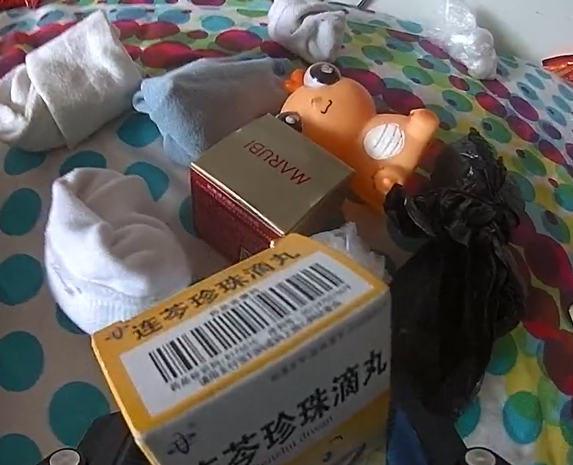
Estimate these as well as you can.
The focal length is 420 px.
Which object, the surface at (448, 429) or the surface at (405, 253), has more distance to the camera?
surface at (405, 253)
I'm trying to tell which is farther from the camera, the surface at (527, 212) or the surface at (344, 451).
surface at (527, 212)
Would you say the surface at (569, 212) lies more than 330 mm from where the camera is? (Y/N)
N.
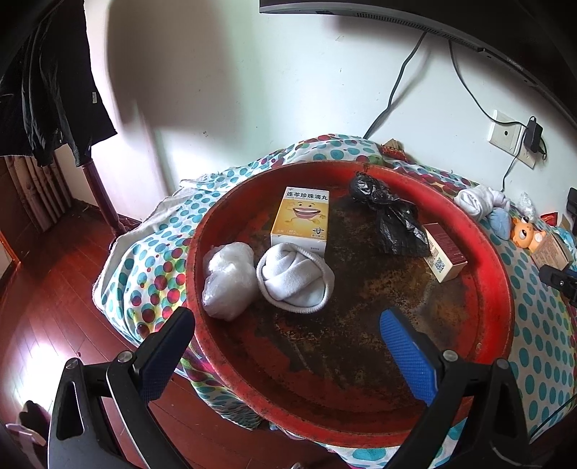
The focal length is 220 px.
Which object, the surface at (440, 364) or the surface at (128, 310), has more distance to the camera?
surface at (128, 310)
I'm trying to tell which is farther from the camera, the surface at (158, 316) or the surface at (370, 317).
surface at (158, 316)
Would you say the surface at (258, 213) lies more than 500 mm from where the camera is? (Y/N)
N.
